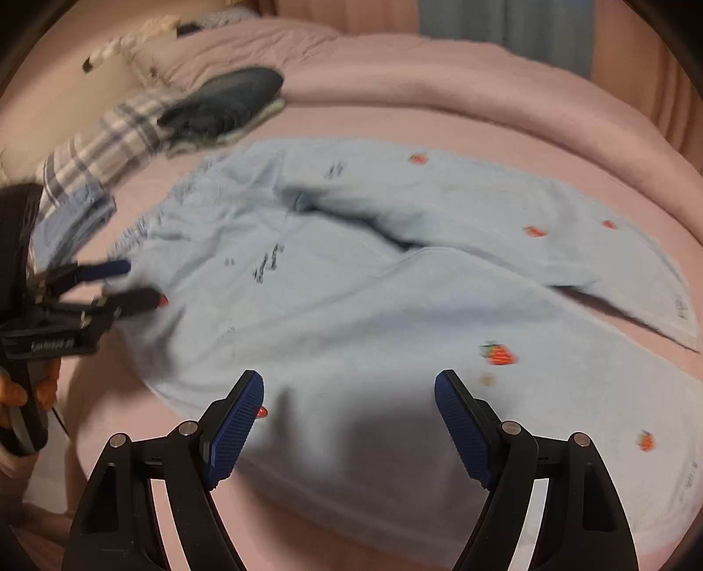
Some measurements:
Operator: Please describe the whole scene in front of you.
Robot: A pale blue garment with small strawberry prints is spread out on a bed with pink bedding. Folded clothes and pillows sit toward the left, and curtains hang at the back. My gripper's two jaws are in the foreground, and another gripper held by a hand is at the left edge.
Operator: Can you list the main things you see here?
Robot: Bed, bedding, pillows, light-blue garment, folded clothes, grippers, curtain
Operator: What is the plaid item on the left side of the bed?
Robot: A pillow
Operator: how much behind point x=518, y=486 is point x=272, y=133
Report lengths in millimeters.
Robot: Around 344 millimeters
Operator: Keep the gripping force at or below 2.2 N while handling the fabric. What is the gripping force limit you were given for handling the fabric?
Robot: 2.2 N
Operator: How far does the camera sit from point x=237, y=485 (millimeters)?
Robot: Around 116 millimeters
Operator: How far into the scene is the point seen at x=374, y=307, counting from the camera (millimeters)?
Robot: Around 168 millimeters
